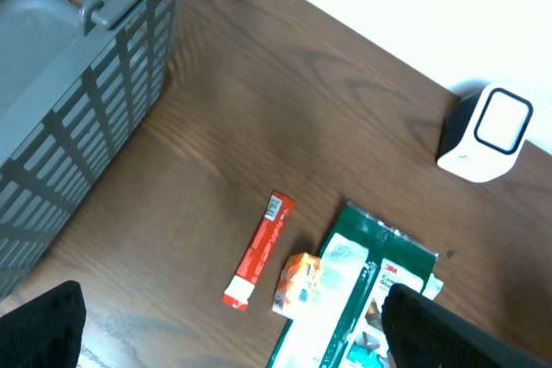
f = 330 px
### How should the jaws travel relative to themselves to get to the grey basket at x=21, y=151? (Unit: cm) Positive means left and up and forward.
(+12.7, +0.3, +11.3)

